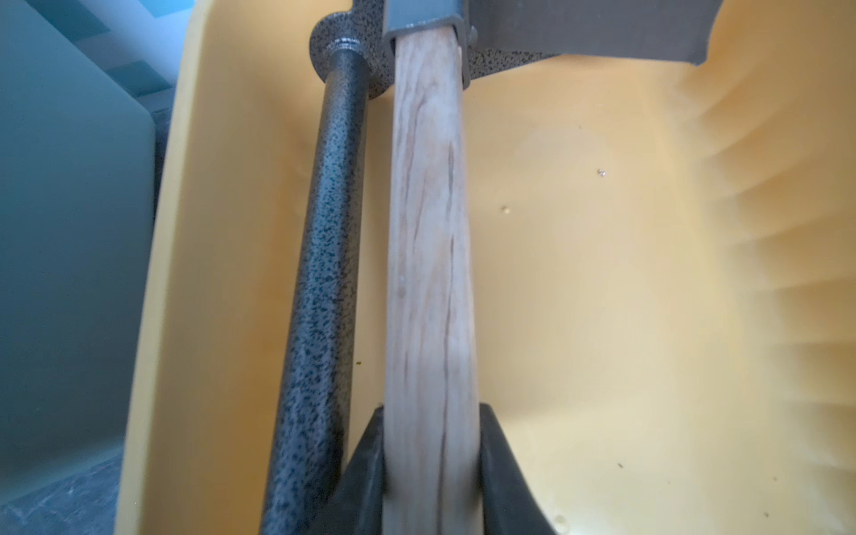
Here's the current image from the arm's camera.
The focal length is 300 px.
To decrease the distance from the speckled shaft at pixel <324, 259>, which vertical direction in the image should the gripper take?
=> up
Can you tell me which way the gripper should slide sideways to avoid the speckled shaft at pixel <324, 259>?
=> right
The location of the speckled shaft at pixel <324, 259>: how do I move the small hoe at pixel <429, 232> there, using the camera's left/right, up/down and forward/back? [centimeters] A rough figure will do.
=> 3 to the left, 1 down, 2 forward
